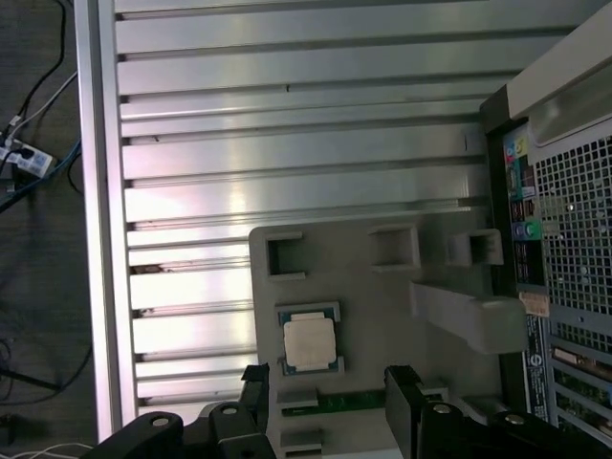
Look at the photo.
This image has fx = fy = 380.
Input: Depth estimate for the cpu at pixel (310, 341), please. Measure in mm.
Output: about 320 mm
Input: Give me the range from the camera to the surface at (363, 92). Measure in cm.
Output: about 35.2 cm
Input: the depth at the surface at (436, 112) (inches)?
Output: about 13.9 in
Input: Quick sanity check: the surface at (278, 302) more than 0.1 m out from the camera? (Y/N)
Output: Y
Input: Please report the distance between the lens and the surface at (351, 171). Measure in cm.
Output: about 34.9 cm
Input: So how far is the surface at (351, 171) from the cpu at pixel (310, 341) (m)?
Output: about 0.156 m
